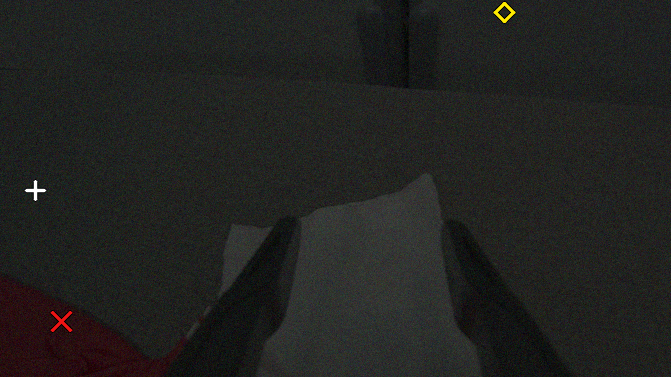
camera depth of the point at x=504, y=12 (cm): 42
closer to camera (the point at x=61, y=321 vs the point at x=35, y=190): point at x=61, y=321
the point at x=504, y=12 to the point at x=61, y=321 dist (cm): 50
